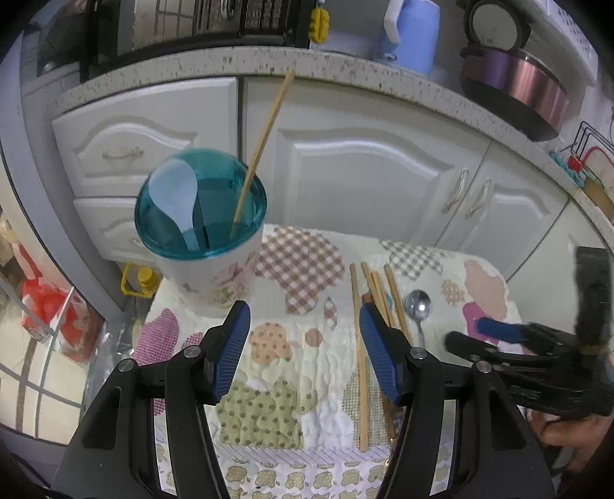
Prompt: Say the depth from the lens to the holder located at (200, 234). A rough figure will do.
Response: Its depth is about 22 cm.

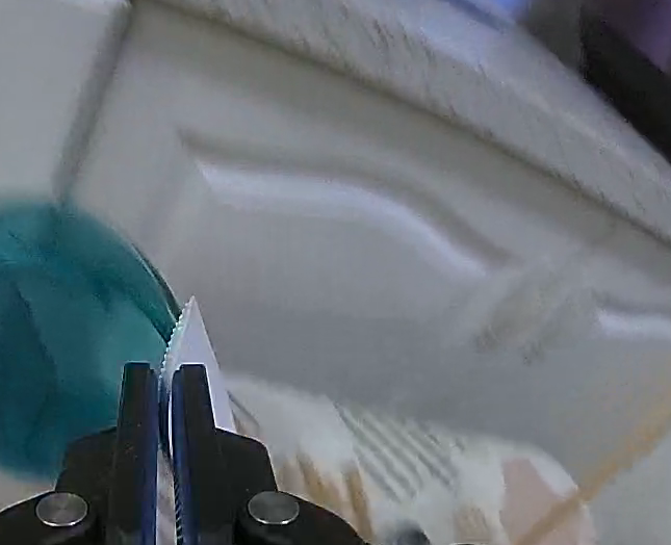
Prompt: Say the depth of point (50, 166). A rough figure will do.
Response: Its depth is about 38 cm.

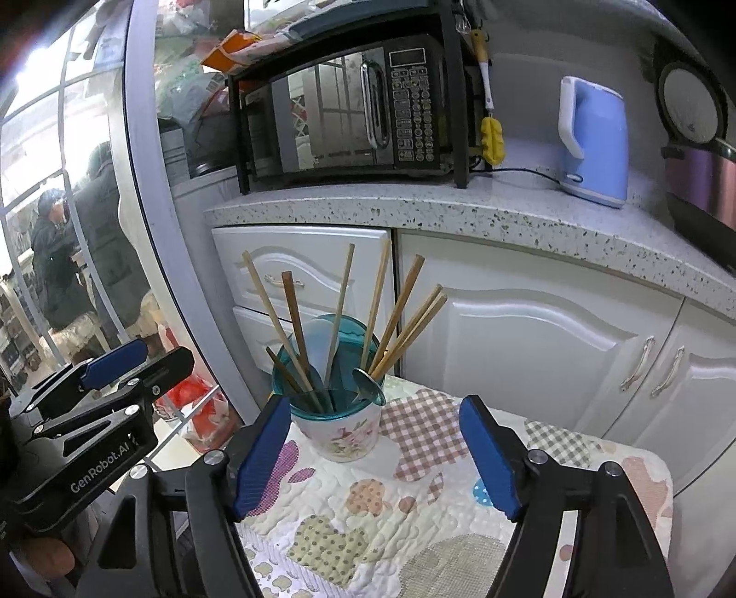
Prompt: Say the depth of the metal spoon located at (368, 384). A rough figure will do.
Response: Its depth is about 23 cm.

